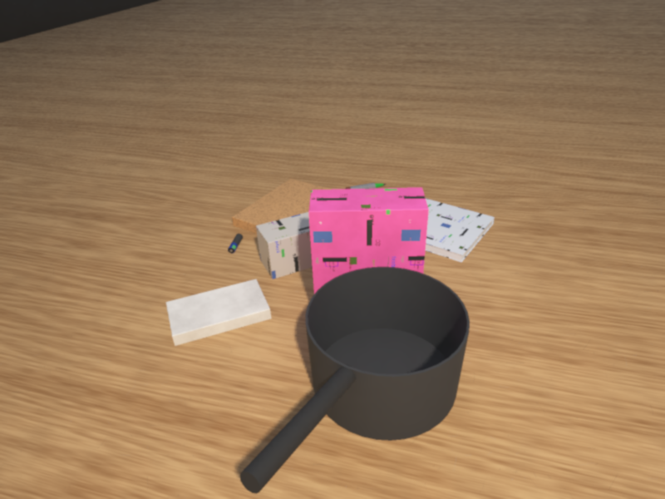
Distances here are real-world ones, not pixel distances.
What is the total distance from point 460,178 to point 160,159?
2.567ft

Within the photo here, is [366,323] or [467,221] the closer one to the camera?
[366,323]

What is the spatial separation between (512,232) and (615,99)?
972 millimetres

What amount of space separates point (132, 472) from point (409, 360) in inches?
14.71

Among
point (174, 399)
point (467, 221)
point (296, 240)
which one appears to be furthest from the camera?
point (467, 221)

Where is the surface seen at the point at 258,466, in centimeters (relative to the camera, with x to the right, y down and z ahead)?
(-6.2, 18.1, 41.5)

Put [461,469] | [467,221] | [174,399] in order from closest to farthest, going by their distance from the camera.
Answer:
[461,469] < [174,399] < [467,221]

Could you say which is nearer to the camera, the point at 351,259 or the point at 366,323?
the point at 351,259

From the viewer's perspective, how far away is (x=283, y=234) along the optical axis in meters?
0.846

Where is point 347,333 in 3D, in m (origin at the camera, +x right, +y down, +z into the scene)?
(0.022, 0.126, 0.739)

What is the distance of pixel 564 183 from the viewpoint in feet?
3.720

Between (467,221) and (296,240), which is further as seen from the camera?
(467,221)

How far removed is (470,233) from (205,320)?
0.512 metres

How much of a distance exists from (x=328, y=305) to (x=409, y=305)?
120 millimetres

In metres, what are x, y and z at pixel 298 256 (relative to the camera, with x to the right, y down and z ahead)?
(-0.059, 0.012, 0.868)

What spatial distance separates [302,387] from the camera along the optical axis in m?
0.667

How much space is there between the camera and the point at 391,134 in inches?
56.00

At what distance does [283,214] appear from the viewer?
1015 mm

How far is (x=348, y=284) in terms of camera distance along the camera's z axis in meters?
0.694

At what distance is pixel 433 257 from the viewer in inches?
35.73

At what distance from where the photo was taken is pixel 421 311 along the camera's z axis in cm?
70.7

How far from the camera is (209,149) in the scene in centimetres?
137.4

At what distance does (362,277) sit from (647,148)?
101.3cm
